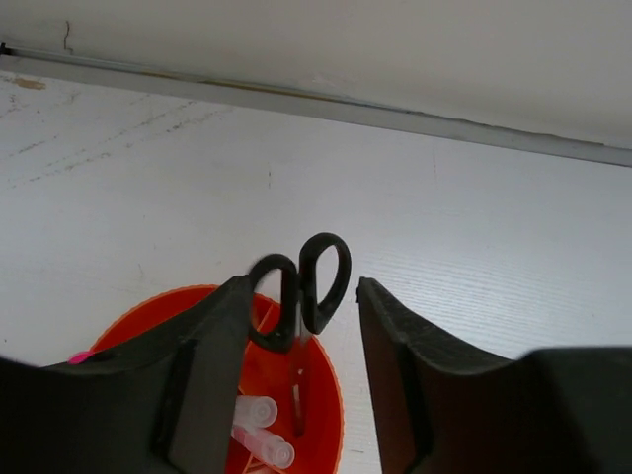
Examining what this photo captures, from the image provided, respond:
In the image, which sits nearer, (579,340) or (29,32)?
(579,340)

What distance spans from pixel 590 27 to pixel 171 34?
0.318 meters

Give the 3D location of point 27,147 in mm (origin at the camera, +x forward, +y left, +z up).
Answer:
(337, 257, 84)

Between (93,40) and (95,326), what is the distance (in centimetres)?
25.9

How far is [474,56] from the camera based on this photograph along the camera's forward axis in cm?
29.7

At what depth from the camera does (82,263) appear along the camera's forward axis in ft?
1.029

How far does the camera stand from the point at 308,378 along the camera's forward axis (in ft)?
0.760

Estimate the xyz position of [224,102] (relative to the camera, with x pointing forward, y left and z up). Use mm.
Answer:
(360, 88, 131)

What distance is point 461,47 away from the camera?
29.1 centimetres

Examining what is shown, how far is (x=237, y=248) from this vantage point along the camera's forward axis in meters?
0.322

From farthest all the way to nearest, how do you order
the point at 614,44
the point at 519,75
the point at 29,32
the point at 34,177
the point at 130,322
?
the point at 29,32 → the point at 34,177 → the point at 519,75 → the point at 614,44 → the point at 130,322

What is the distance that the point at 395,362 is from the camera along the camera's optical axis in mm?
79

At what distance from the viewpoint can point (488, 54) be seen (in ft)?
0.961

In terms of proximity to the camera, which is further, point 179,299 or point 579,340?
point 579,340

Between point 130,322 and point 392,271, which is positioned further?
point 392,271

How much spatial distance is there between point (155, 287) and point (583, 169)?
0.393 metres

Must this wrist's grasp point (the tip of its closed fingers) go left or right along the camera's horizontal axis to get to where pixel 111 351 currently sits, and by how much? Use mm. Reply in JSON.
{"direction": "left", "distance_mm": 37}

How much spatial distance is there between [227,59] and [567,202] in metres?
0.333

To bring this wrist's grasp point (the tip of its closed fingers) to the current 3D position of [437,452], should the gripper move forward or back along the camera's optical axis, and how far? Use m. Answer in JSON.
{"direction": "back", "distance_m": 0.088}

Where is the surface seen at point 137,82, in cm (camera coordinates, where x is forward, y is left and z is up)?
(36.5, 17.2, 15.2)

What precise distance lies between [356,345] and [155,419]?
0.833ft

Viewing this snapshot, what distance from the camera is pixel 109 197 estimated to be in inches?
12.95

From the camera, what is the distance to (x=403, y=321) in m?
0.097

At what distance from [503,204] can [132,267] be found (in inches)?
12.66

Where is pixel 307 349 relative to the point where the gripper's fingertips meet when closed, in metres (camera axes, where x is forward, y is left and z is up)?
(0.071, 0.001, -0.045)

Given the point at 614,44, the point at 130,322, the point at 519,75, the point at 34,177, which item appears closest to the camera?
the point at 130,322

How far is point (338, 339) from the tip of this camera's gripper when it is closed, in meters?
0.170
